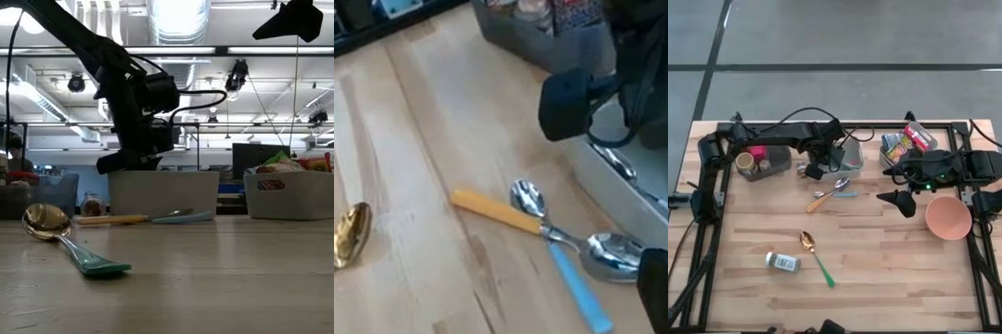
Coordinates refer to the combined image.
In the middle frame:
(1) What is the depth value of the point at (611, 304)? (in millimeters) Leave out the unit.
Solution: 375
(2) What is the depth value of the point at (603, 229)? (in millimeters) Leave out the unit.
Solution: 416
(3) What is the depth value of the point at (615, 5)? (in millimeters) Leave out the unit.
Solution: 305
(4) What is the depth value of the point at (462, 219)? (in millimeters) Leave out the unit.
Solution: 441
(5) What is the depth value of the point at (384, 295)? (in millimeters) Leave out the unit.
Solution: 403
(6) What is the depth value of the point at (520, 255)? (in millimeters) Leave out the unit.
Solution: 412
